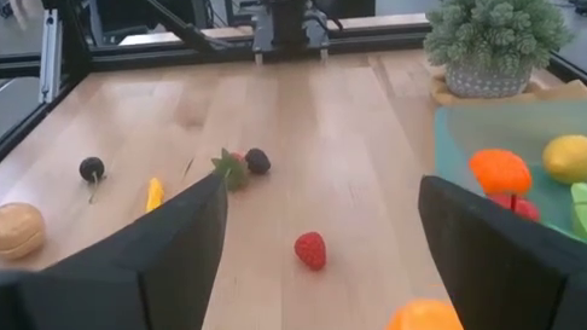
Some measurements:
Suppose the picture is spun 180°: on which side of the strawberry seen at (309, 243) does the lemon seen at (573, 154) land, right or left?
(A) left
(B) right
A
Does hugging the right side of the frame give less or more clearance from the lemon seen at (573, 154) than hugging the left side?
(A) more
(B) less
B
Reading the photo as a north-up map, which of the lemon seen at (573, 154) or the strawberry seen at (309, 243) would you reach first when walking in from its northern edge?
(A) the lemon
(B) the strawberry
A
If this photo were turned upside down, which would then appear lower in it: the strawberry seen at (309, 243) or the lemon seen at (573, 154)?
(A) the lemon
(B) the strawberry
A
